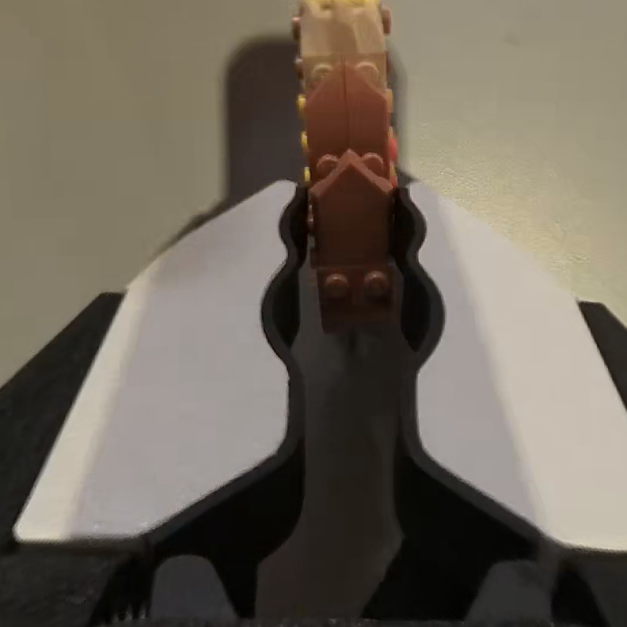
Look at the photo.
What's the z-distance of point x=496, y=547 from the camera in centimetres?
7.0
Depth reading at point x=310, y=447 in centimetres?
18.7
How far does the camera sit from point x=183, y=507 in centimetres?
7.0
